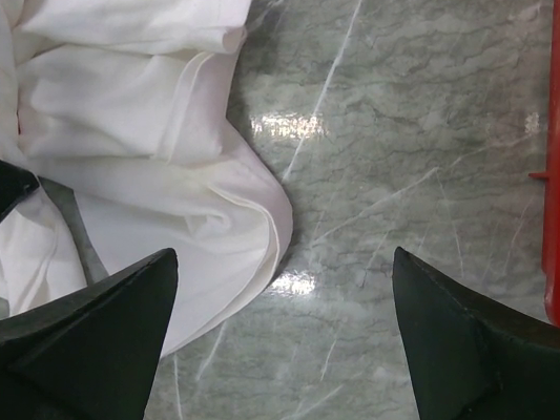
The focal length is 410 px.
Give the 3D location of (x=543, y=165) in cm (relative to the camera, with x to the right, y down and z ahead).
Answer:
(15.2, -2.6, 22.9)

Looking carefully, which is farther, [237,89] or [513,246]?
[237,89]

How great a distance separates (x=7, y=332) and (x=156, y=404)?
10.86 inches

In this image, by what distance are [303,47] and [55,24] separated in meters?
0.163

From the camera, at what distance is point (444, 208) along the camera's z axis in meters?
0.247

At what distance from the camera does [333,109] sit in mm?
261

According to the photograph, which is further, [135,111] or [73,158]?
[73,158]

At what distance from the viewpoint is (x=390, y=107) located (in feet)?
0.824

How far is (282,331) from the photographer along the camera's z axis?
0.930 feet

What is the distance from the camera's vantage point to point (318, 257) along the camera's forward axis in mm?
272

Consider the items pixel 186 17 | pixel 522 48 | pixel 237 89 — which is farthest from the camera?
pixel 237 89

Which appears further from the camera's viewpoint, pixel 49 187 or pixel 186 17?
pixel 49 187

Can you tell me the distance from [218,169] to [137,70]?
9.1 cm

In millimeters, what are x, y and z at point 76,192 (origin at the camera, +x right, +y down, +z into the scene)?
(-157, -13, 323)

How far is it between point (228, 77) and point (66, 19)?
0.113m

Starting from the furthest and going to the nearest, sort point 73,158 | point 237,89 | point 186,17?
point 73,158 > point 237,89 > point 186,17

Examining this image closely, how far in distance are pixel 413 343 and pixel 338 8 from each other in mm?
214

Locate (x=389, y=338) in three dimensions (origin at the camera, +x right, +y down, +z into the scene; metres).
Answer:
(0.070, 0.083, 0.263)

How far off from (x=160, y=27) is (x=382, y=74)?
145 millimetres

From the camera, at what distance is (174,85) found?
271mm

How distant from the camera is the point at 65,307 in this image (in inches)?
3.68

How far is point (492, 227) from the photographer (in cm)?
24.0

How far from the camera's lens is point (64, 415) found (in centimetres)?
8.1
